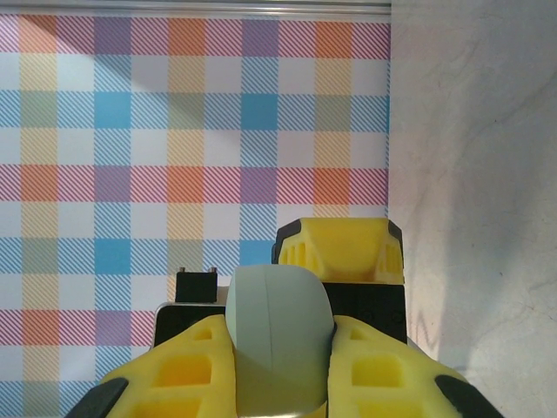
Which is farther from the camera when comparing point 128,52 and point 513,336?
point 128,52

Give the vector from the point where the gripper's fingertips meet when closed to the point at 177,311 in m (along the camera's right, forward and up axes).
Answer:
(-0.050, 0.076, -0.015)

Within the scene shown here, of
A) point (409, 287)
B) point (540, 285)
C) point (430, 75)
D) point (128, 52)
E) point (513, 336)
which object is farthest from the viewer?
point (128, 52)

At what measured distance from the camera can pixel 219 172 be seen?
81.8 cm

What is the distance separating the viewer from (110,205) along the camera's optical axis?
0.82 m

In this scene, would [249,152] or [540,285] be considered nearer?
[540,285]

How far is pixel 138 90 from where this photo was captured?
0.81 m

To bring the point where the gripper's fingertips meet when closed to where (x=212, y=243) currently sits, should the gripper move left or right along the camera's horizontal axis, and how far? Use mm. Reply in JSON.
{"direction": "left", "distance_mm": 149}

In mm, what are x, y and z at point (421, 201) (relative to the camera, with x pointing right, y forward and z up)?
(258, 597, 15)

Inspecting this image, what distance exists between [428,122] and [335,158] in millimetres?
274

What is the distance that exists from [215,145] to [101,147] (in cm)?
27.4

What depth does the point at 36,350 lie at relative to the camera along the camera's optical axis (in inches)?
32.67

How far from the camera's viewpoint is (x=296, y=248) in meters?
0.14

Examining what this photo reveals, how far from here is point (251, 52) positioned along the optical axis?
0.81 metres

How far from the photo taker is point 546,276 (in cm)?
32.8

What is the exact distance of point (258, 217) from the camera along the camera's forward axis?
82.2cm

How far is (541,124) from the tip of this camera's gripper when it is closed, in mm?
376

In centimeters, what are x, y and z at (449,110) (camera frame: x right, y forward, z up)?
(26.1, 50.6, 14.9)

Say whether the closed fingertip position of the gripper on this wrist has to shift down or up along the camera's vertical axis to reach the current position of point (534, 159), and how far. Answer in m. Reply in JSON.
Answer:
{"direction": "up", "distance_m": 0.086}

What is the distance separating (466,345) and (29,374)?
0.96 meters

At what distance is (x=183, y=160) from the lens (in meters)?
0.82

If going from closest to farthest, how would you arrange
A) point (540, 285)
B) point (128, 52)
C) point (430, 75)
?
point (540, 285) < point (430, 75) < point (128, 52)

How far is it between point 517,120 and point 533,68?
5.2 centimetres

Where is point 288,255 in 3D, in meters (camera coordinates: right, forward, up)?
(0.006, 0.149, -0.020)

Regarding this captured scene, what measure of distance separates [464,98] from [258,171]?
46.7 cm

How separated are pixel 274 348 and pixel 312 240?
0.172 ft

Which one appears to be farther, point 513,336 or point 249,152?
point 249,152
